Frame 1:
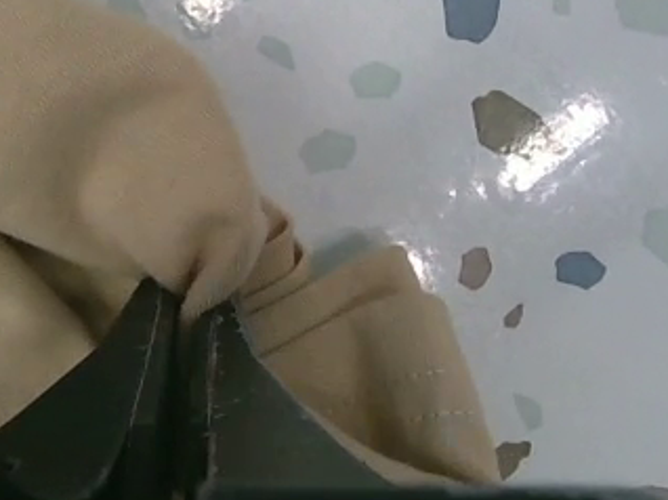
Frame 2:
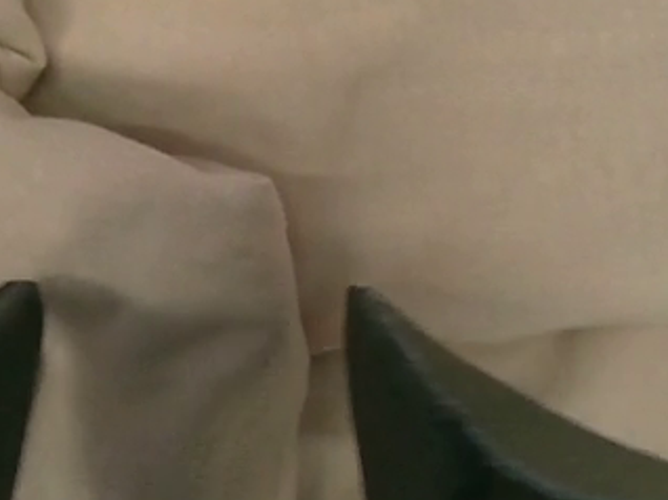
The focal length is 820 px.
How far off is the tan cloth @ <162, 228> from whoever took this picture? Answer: 14.2 cm
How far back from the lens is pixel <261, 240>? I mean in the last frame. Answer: 14.7 cm
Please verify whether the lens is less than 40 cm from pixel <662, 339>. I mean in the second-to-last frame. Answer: Yes
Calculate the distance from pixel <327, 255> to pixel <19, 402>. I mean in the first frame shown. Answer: 6.4 cm
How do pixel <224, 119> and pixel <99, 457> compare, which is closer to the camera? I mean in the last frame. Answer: Pixel <99, 457>
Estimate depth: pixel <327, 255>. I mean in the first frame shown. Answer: 16.2 cm
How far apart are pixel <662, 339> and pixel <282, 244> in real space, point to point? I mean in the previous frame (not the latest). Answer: 8.0 cm
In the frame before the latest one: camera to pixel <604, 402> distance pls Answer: 17.3 cm
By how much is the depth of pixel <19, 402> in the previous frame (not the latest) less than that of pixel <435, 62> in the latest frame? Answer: 2.5 cm
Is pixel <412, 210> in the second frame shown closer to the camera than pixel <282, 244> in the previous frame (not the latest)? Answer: No
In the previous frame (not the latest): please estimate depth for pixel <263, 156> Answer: 15.8 cm
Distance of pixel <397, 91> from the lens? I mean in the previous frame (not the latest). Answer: 15.9 cm
